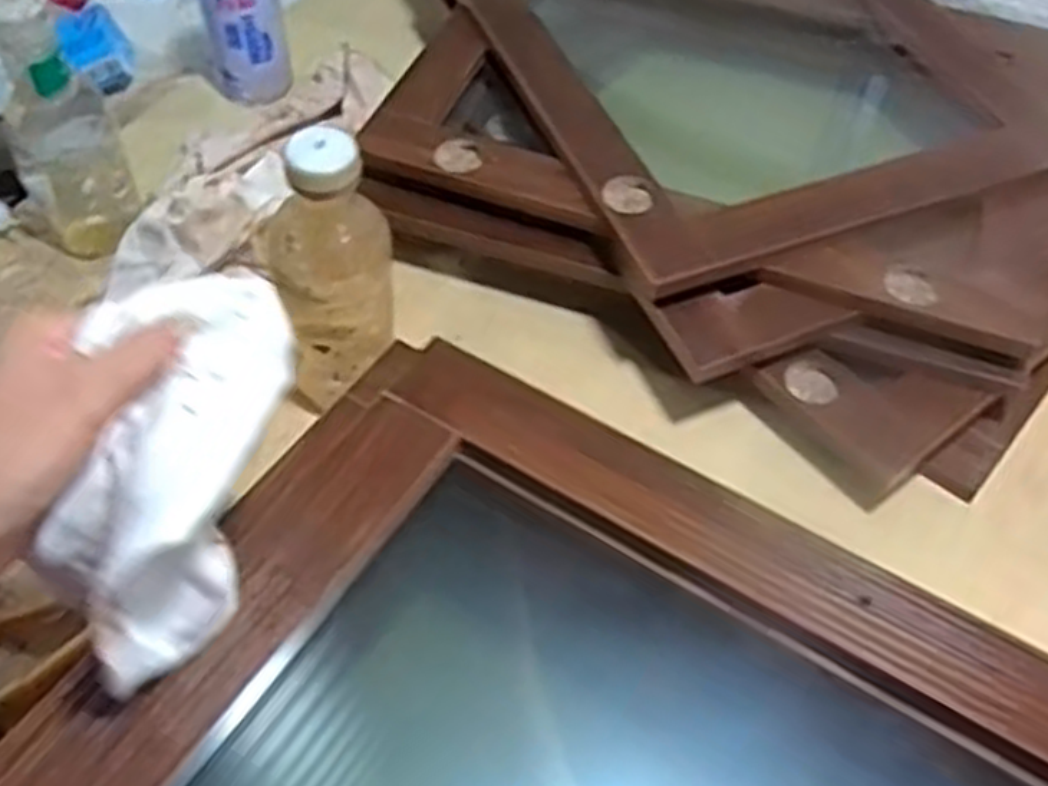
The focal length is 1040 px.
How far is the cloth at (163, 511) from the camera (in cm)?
40.3
